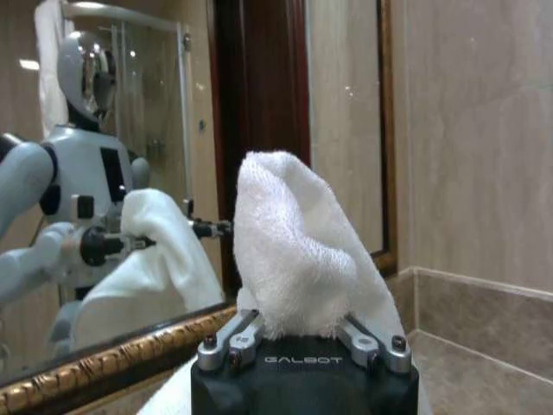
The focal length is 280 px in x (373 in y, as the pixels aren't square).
The distance from the camera to the spot at pixel (502, 99) is 55.4 cm.
The segment joining the spot at pixel (455, 232) and the spot at pixel (488, 98) has a length of 21.7 cm.
The spot at pixel (439, 51) is at a depth of 64.3 cm.
The spot at pixel (484, 144) lies at roughly 57.8 cm from the camera.
The distance separating the spot at pixel (68, 22) and the spot at pixel (484, 144) is roughly 219.9 cm.
The spot at pixel (488, 98) has a depth from the camera of 57.1 cm.
In this image, the depth of the spot at pixel (513, 391) is roughly 49.3 cm.
